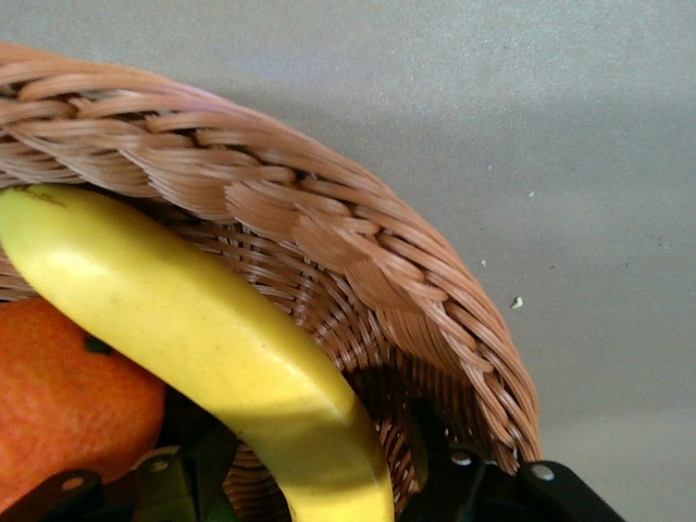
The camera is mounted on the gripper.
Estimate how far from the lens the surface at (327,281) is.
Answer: 15.5 centimeters.
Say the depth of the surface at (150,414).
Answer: 12.6 centimeters.
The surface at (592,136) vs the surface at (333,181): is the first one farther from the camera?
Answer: Yes.
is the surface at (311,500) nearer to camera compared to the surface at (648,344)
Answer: Yes.
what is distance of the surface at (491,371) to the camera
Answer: 11.3 centimeters.
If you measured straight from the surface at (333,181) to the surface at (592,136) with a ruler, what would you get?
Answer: 11.7 centimeters.
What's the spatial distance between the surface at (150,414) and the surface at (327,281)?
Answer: 7.1 centimeters.
